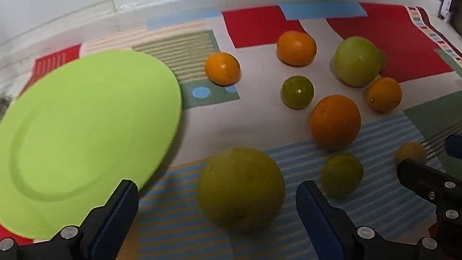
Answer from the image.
check: width of the yellow-green fruit near (240, 183) < 11 centimeters? Write 1 for yes and 0 for no.
1
Out of the pale green fruit near (358, 62) and the yellow-green fruit near (240, 183), which is closer in?
The yellow-green fruit.
